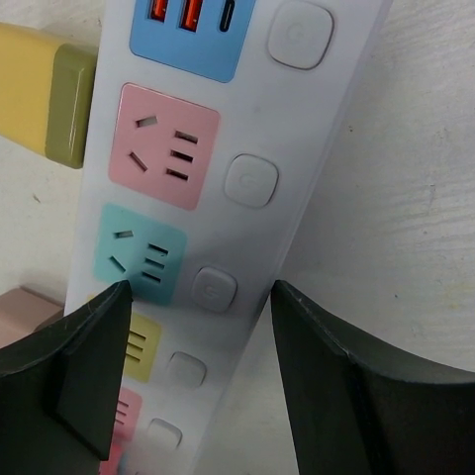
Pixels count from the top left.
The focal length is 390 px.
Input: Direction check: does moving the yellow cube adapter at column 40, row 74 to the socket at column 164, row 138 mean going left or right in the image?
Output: Right
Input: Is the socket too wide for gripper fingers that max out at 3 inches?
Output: Nope
